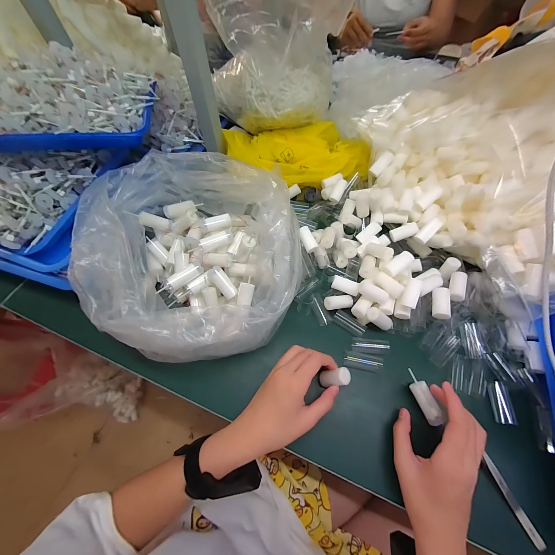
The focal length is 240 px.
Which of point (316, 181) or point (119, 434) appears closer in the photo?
point (316, 181)

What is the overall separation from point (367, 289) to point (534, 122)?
14.06 inches

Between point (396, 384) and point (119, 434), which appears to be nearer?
point (396, 384)

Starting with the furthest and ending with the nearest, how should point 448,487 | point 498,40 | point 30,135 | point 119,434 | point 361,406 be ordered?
point 119,434 > point 498,40 > point 30,135 > point 361,406 > point 448,487

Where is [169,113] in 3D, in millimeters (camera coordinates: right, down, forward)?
(-231, -349, 516)

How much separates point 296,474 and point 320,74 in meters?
0.75

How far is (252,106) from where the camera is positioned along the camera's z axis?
1.498 ft

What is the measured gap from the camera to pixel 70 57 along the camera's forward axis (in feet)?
1.26

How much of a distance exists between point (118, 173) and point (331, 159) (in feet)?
1.22

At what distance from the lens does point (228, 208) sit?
398 millimetres

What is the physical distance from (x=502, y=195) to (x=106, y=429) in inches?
53.11

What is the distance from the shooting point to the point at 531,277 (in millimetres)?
305

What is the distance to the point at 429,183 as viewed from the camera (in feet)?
1.39

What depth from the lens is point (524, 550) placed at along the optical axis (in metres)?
0.26

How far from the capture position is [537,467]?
0.29 m

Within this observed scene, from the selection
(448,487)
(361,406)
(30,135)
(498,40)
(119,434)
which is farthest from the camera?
(119,434)

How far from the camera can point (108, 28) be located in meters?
0.52

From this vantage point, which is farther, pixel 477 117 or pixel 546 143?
pixel 477 117

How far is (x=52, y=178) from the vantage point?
40.0cm

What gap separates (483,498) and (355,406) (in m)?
0.17

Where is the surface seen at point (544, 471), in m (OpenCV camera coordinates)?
(0.318, 0.232, 0.289)

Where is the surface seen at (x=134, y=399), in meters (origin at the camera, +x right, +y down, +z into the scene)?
(-0.574, 0.492, 0.971)

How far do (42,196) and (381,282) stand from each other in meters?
0.56
